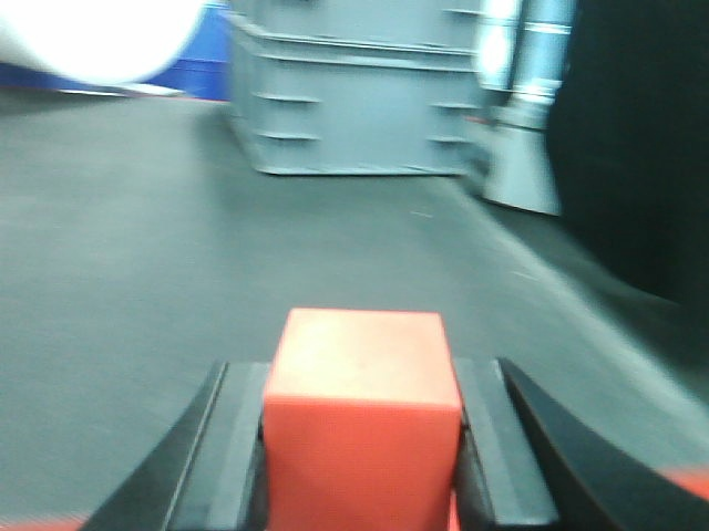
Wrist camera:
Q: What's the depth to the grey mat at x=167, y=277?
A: 24.2 inches from the camera.
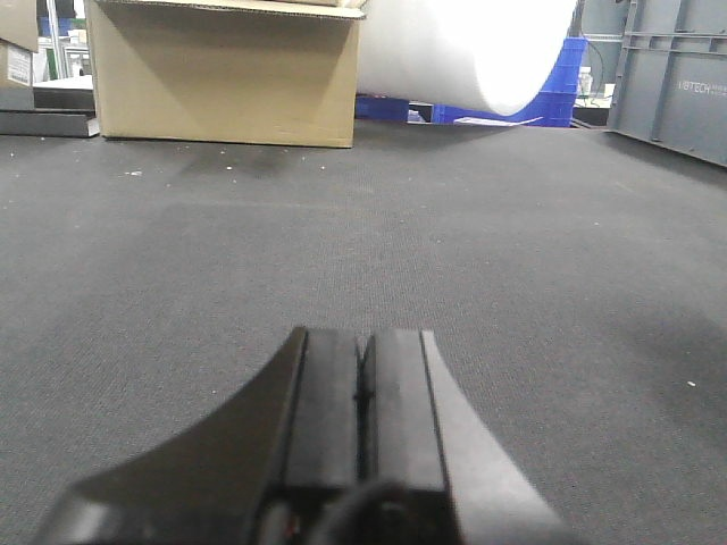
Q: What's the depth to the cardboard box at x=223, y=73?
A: 36.8 inches from the camera.
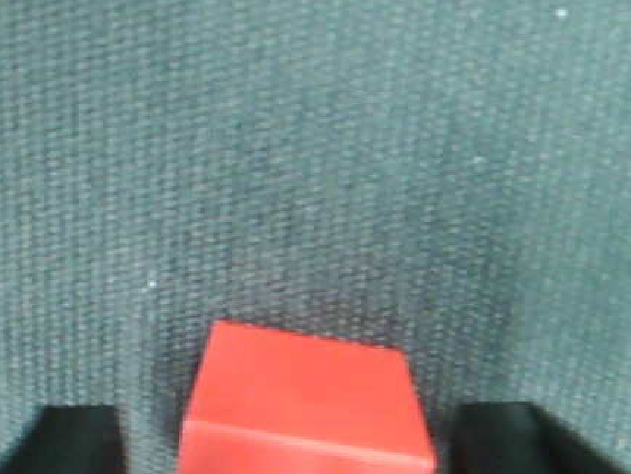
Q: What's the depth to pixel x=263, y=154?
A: 4.1 inches from the camera.
